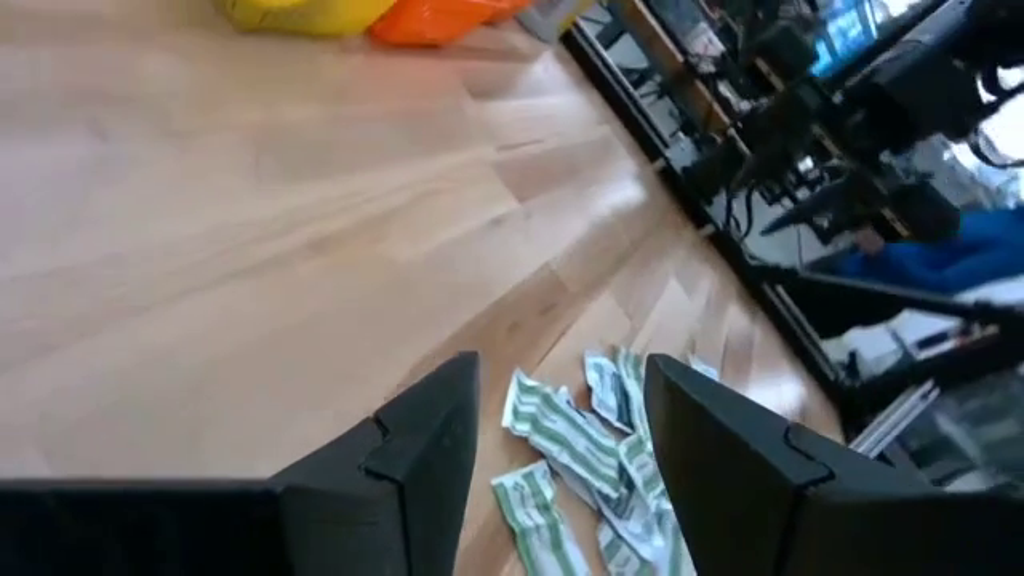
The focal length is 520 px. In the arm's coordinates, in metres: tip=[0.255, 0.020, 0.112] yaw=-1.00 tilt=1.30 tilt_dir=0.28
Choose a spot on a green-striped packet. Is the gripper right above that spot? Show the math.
Green-striped packet: at (524, 488)
Where the gripper would land: (300, 535)
Gap right in the image ≈ 0.093 m
Gap up in the image ≈ 0.045 m
Image right, in the arm's axes = (cos(yaw), sin(yaw)) = (cos(-1.00), sin(-1.00)) = (0.540, -0.841)
Image up, in the arm's axes = (-sin(yaw), cos(yaw)) = (0.841, 0.540)
Move = gap right * image right + gap up * image up = 0.093 * (0.540, -0.841) + 0.045 * (0.841, 0.540) = (0.088, -0.054) m
New position = tip + move = (0.255, 0.020) + (0.088, -0.054) = (0.343, -0.034) m
Distance to move = sqrt(0.088^2 + (-0.054)^2) = 0.103 m
Lined up (within 0.02 m)? 0.103 >= 0.02, so no
